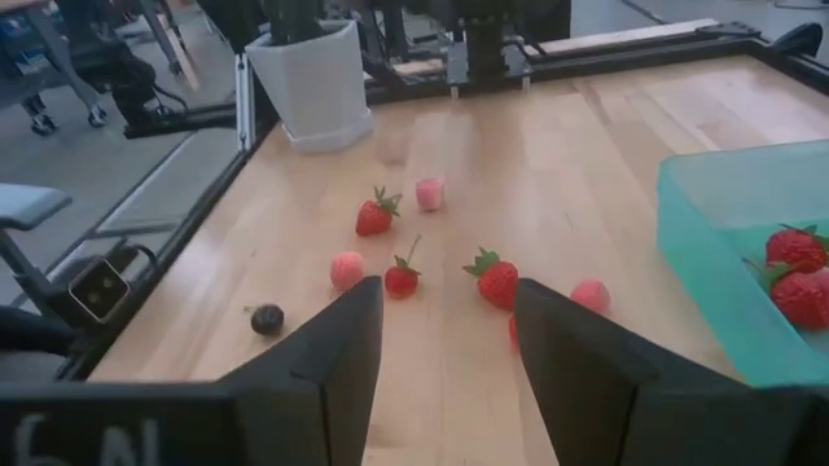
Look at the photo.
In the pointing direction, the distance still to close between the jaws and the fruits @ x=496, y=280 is 0.178 m.
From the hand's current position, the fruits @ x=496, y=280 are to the right.
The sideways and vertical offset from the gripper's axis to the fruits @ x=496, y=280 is 0.049 m right and 0.084 m down.
